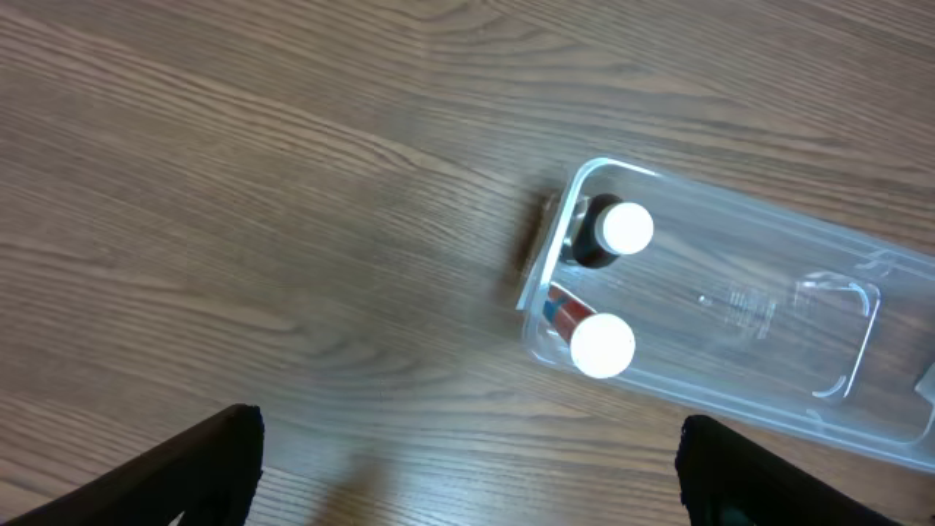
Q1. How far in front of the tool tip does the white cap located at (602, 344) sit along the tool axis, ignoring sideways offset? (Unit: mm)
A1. 133 mm forward.

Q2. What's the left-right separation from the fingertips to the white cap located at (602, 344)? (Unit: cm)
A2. My estimate is 7.0 cm to the right.

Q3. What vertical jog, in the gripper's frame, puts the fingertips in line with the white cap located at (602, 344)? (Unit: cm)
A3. Move 7.4 cm down.

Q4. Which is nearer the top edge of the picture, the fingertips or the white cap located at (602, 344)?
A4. The white cap located at (602, 344) is nearer the top of the picture than the fingertips.

